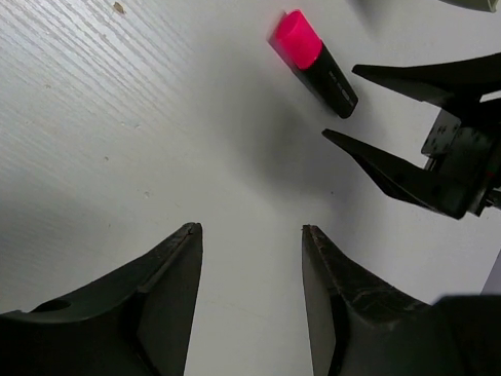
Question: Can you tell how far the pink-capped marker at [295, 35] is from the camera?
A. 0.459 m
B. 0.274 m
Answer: B. 0.274 m

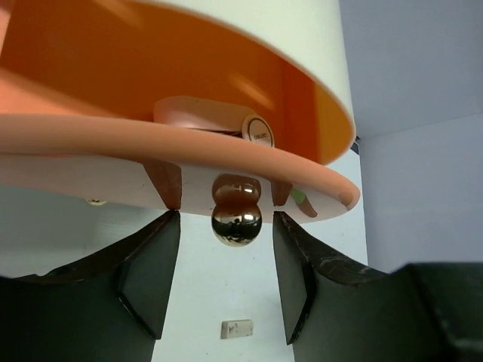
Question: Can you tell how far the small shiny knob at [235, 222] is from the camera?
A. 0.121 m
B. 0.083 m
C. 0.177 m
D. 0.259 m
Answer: A. 0.121 m

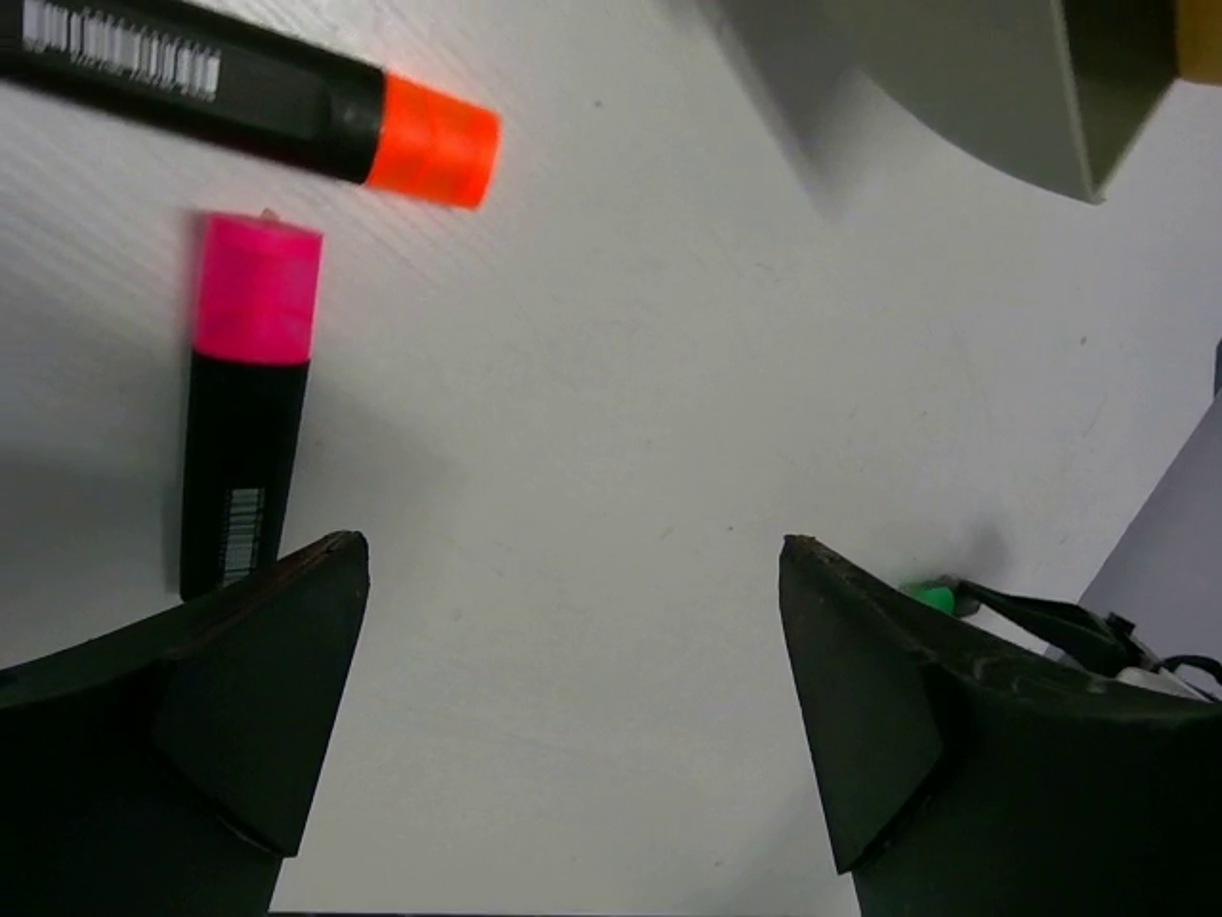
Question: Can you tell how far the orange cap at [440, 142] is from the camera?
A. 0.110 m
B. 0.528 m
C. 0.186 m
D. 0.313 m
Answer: C. 0.186 m

